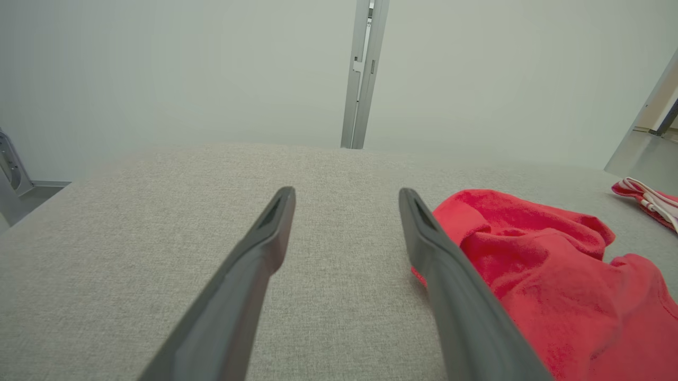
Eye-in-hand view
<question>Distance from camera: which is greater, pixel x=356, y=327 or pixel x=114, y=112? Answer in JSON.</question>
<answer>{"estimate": "pixel x=114, y=112"}</answer>
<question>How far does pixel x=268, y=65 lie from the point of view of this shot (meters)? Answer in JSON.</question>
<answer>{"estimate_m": 0.68}</answer>
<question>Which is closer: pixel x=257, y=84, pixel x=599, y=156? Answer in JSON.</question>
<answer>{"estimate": "pixel x=257, y=84"}</answer>
